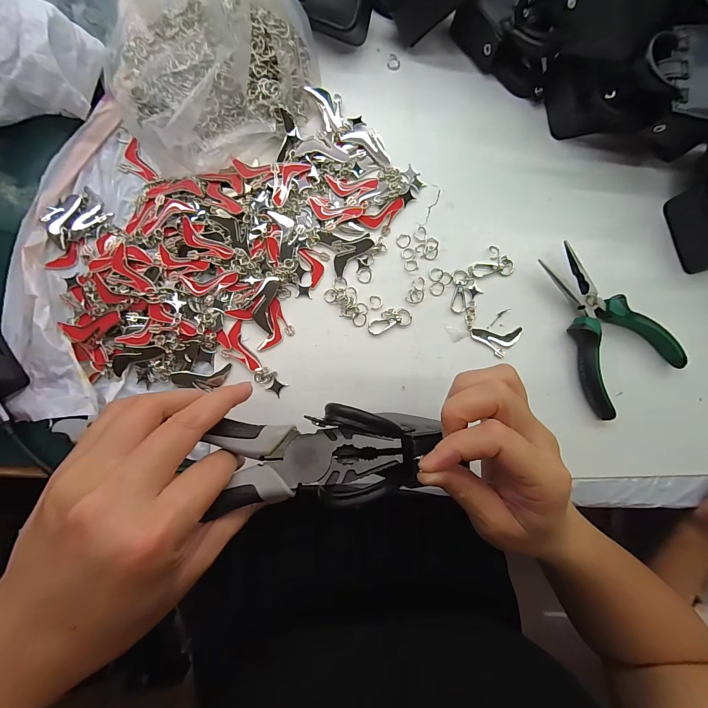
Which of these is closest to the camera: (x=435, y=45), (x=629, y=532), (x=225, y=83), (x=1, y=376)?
(x=1, y=376)

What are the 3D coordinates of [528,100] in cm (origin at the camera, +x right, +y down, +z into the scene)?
(17.0, -24.8, 30.6)

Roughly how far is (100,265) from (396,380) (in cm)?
26.4

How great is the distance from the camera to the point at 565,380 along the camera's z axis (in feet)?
0.971

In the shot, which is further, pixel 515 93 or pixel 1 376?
pixel 515 93

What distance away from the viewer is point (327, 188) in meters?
0.282

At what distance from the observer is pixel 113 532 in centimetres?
12.4

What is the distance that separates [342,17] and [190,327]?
0.285m

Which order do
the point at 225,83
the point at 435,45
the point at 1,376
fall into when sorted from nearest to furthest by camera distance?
1. the point at 1,376
2. the point at 225,83
3. the point at 435,45

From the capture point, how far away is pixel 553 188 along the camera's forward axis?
1.003ft

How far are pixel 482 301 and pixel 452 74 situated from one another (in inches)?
8.80

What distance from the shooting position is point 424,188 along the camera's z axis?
0.968 feet

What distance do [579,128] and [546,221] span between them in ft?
0.268

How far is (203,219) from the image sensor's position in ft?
0.894

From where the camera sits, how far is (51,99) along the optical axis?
24.4 centimetres

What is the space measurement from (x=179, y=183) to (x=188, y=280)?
8.4 centimetres

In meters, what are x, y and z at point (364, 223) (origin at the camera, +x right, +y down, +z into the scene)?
(0.010, -0.118, 0.287)

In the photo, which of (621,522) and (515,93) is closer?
(515,93)

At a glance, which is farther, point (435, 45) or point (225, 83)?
point (435, 45)

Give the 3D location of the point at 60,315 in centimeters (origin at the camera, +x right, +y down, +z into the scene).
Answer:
(-23.5, -3.1, 26.2)

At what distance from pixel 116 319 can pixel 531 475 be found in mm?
311

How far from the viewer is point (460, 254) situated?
0.963 feet

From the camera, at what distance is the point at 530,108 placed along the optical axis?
1.007ft
